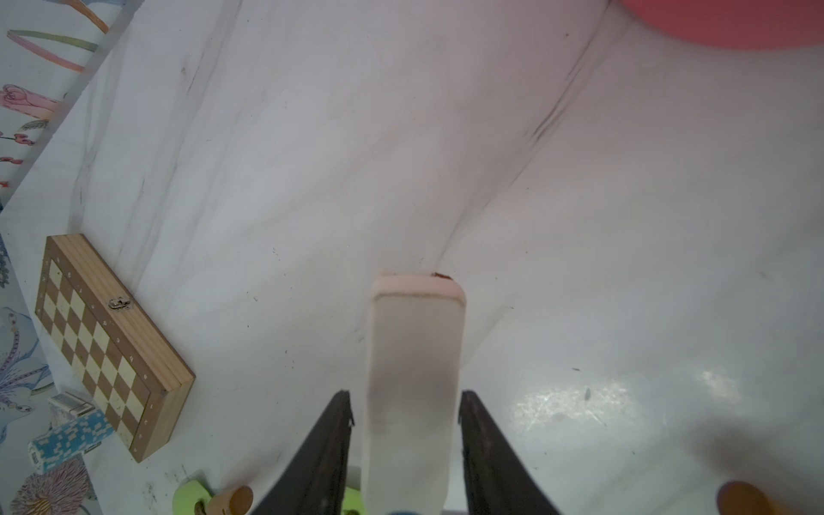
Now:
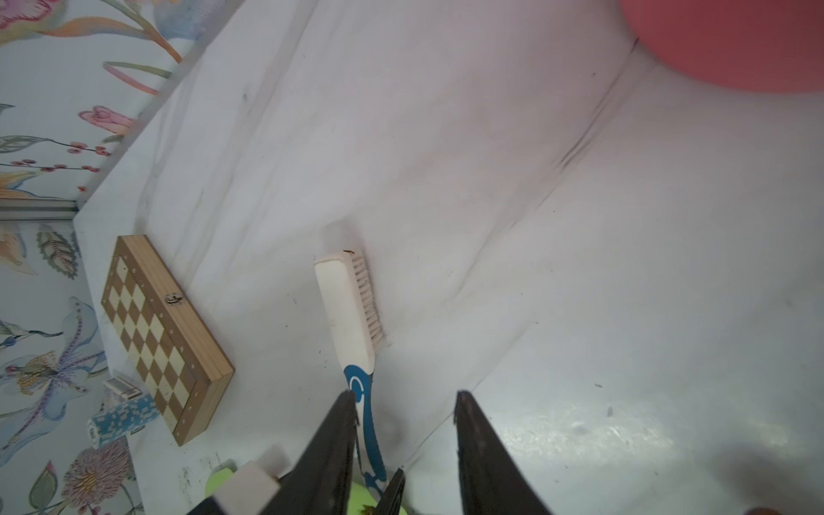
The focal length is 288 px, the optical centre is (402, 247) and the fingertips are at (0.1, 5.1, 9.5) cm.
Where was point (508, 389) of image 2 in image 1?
[486, 376]
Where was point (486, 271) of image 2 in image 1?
[457, 256]
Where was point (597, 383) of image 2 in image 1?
[574, 366]
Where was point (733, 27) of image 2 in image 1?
out of view
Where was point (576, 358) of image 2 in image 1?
[553, 341]
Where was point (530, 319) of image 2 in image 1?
[505, 304]
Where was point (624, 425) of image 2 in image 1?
[602, 407]
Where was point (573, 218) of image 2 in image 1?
[547, 195]
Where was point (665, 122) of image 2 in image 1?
[642, 88]
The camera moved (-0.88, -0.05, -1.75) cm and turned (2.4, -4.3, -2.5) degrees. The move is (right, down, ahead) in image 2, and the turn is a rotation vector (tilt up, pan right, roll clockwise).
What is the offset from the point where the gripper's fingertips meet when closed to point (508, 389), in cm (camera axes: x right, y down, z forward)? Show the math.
Same point in image 1: (486, 376)
Lens distortion: small, but non-square pixels can throw off triangulation
Depth ≈ 20.0 cm
Right of the camera ≈ 7.4 cm
Down from the camera ≈ 9.2 cm
Offset = (right, down, depth) - fingertips = (7.4, 9.2, 20.0) - (0.1, 5.1, 9.5) = (7.3, 4.1, 10.5) cm
If I closed now, would that point be between the fingertips? no
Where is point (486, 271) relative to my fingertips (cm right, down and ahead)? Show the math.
Same point in image 1: (457, 256)
Lens distortion: small
Without the rotation = (457, 256) rotated by (-2.4, 4.3, 2.5) degrees = (479, 271)
Disparity in x = 479 - 486 = -7 px, too small to triangulate
Depth ≈ 20.0 cm
Right of the camera = (x - centre x) * depth / focal length = (486 - 402) * 20.0 / 288 = 5.8 cm
Down from the camera = (y - centre y) * depth / focal length = (271 - 247) * 20.0 / 288 = 1.7 cm
Offset = (right, down, depth) - fingertips = (5.8, 1.7, 20.0) - (0.1, 5.1, 9.5) = (5.7, -3.4, 10.5) cm
If I closed now, would that point be between the fingertips? no
